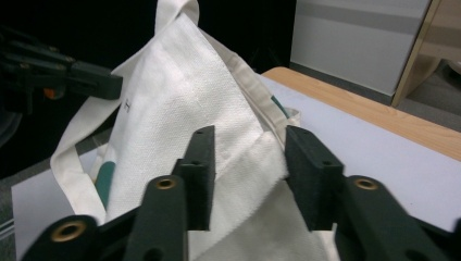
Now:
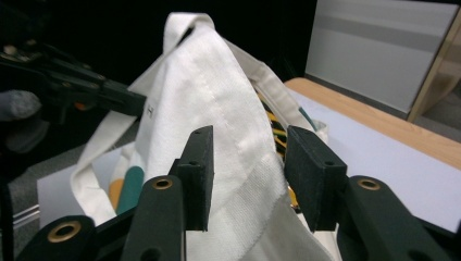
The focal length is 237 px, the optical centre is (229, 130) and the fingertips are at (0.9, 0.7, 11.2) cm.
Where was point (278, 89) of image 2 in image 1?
[251, 78]
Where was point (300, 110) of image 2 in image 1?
[272, 98]
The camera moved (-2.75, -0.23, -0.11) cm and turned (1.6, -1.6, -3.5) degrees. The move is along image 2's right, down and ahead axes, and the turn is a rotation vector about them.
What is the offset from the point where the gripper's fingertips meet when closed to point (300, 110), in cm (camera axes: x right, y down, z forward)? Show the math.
Same point in image 1: (272, 98)
Lens distortion: small
With the camera's turn undone = (272, 98) rotated by (-1.6, 1.6, 3.5) degrees = (280, 107)
Shift in x = 280 - 300 = -20 px
Pixels from centre = 280 - 229 = 51 px
Depth = (focal length × move right - pixels from centre × move ahead) / shift = (237 × (-2.75) - 51 × (-0.11)) / (-20) = (-651.75 - (-5.61)) / (-20) = -646.14 / (-20) = 32.3 cm
Right of the camera = (x - centre x) × depth / focal length = (300 - 229) × 32.3 / 237 = 9.7 cm
Down from the camera = (y - centre y) × depth / focal length = (110 - 130) × 32.3 / 237 = -2.7 cm
From the fingertips = (right, down, depth) - fingertips = (9.7, -2.7, 32.3) - (0.9, 0.7, 11.2) = (8.8, -3.4, 21.1) cm
Between the fingers? no
